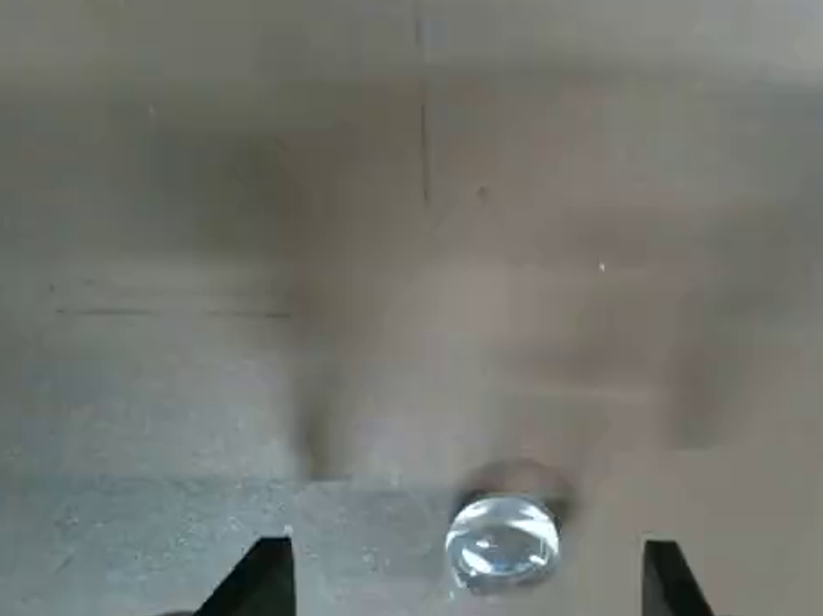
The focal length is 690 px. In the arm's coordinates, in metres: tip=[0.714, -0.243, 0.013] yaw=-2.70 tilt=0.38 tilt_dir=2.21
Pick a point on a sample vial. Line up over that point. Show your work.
Sample vial: at (500, 540)
Where the gripper would land: (470, 529)
Gap right in the image ≈ 0.007 m
Gap up in the image ≈ -0.003 m
Image right, in the arm's axes = (cos(yaw), sin(yaw)) = (cos(-2.70), sin(-2.70)) = (-0.904, -0.427)
Image up, in the arm's axes = (-sin(yaw), cos(yaw)) = (0.427, -0.904)
Move = gap right × image right + gap up × image up = 0.007 × (-0.904, -0.427) + (-0.003) × (0.427, -0.904) = (-0.008, 0.000) m
Goal = tip + move = (0.714, -0.243) + (-0.008, 0.000) = (0.706, -0.243) m
Distance to move = √((-0.008)² + 0.000²) = 0.008 m
Lined up before the move (within 0.02 m)? 0.008 < 0.02, so yes
